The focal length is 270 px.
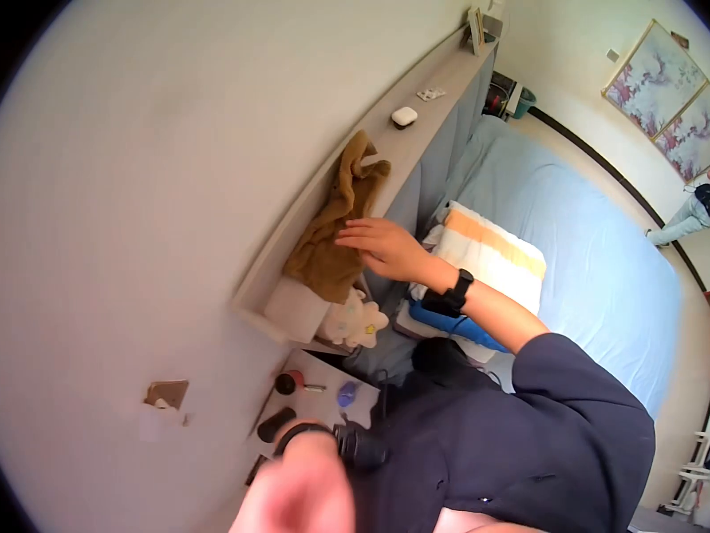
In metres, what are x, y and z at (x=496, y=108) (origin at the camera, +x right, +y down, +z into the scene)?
(0.803, -0.955, 1.253)

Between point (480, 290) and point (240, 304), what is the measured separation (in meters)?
0.376

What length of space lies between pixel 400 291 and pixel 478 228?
1.075ft

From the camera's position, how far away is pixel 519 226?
103.4cm

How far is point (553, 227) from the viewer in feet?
3.392

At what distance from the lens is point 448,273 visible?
1.268ft

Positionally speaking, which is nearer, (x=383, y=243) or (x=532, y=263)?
(x=383, y=243)

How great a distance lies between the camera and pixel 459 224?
0.762 meters

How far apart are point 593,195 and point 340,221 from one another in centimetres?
159.3

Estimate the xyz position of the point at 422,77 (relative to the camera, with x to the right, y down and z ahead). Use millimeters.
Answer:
(188, -575, 663)

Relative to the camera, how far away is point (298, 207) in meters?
0.444

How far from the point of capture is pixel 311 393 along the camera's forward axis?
841mm

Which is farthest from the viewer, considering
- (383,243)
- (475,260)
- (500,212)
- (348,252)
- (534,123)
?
(534,123)

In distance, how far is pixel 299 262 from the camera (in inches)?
19.16

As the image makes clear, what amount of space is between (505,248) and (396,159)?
45.6 centimetres

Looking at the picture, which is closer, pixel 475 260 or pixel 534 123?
pixel 475 260

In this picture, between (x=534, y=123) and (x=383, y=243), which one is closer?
(x=383, y=243)

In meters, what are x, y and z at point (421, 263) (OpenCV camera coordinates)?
(0.097, -0.004, 0.389)

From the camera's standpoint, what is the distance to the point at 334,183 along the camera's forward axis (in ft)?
1.659

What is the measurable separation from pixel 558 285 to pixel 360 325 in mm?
937

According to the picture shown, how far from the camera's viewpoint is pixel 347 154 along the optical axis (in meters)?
0.456

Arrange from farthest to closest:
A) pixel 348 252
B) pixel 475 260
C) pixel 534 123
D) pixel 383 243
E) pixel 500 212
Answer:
pixel 534 123
pixel 500 212
pixel 475 260
pixel 348 252
pixel 383 243

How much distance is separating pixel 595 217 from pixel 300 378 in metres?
1.663
